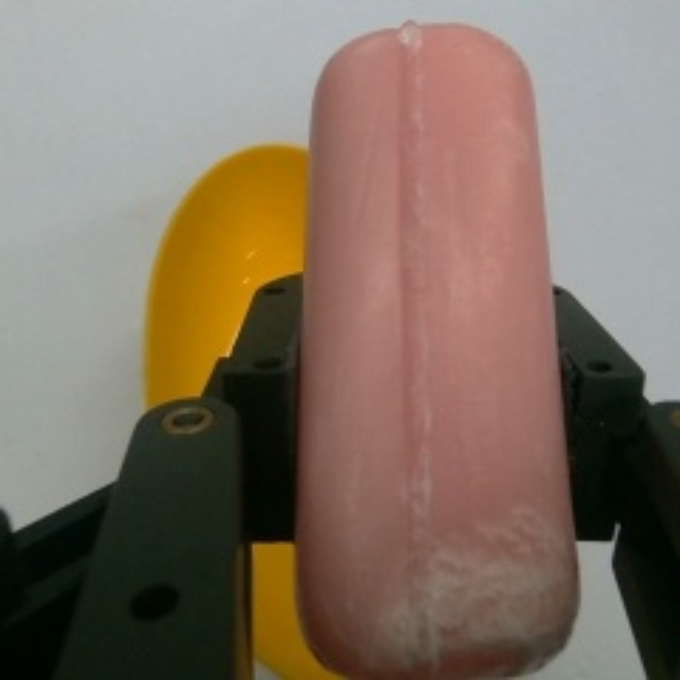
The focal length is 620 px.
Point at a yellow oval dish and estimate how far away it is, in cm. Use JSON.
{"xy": [233, 242], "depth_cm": 16.0}
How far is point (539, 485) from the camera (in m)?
0.071
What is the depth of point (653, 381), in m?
0.197
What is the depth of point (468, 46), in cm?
8.5
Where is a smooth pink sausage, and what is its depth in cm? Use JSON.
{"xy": [437, 548], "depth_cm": 6.8}
